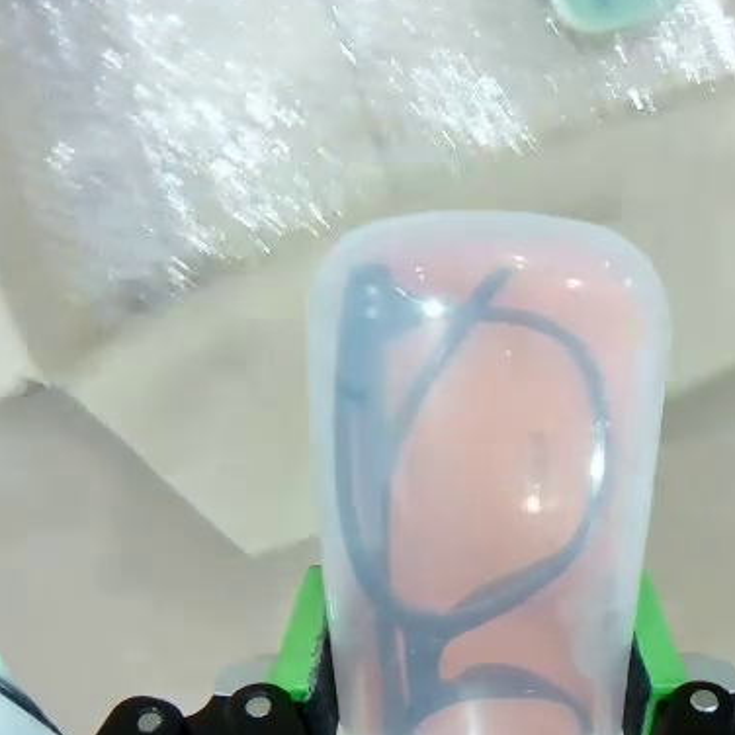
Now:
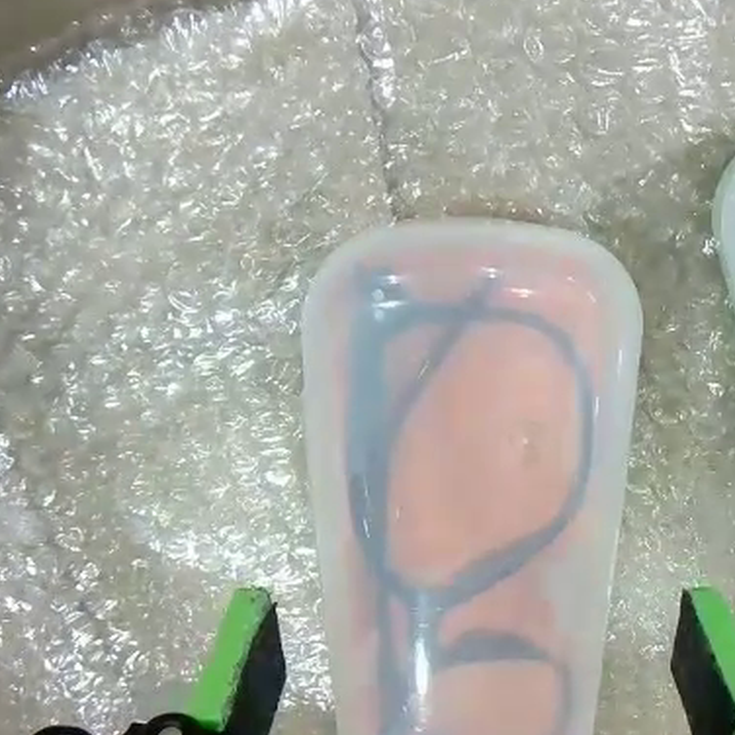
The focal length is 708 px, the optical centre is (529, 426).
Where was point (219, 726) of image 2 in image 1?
on the gripper
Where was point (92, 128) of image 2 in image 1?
out of view
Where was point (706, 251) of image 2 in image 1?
out of view
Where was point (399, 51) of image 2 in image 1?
out of view
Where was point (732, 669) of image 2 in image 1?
on the gripper
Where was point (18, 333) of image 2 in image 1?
out of view
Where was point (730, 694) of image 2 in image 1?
on the gripper
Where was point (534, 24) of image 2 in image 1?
out of view
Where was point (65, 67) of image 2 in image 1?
out of view
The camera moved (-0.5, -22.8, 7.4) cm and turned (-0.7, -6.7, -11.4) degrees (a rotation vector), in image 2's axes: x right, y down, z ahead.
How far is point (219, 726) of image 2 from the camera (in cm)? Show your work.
Match in image 1: it moves with the camera, so can't triangulate
Depth ≈ 9.6 cm
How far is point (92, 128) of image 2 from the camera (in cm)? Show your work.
Match in image 1: out of view, so can't triangulate
Depth ≈ 12.3 cm
